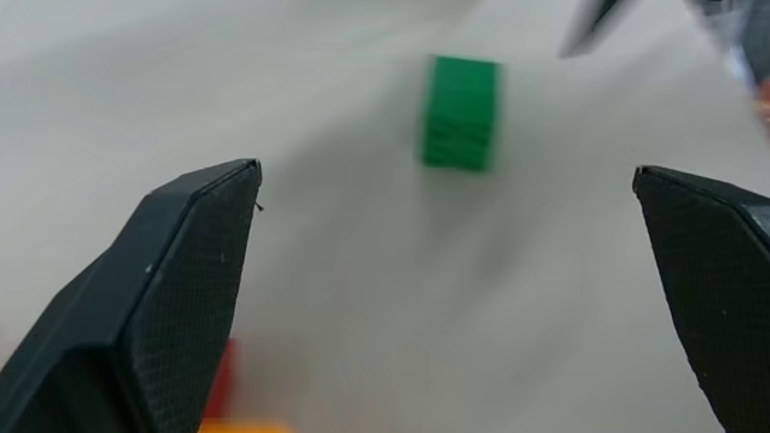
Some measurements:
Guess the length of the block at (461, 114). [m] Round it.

approx. 0.06 m

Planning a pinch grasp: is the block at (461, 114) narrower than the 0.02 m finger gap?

no

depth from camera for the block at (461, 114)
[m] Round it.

approx. 0.26 m

